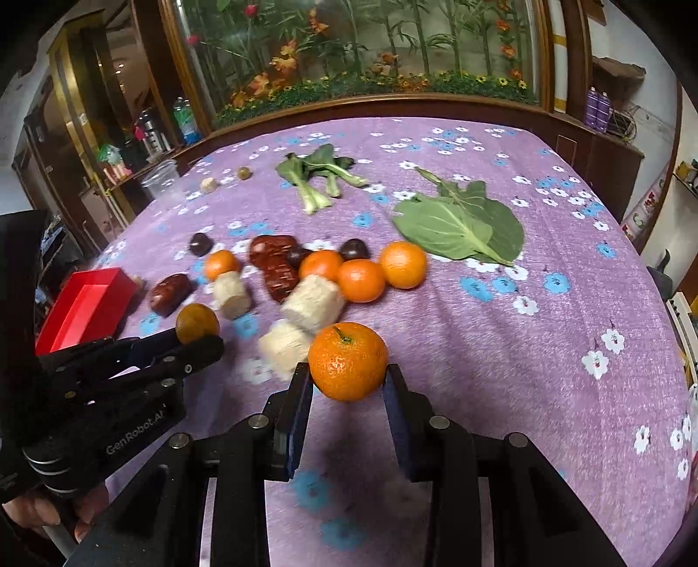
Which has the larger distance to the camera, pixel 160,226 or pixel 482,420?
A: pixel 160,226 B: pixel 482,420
A
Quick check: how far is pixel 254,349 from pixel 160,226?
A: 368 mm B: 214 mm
A
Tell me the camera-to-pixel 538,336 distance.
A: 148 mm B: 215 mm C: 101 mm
A
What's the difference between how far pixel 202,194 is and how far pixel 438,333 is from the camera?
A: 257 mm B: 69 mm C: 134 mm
A
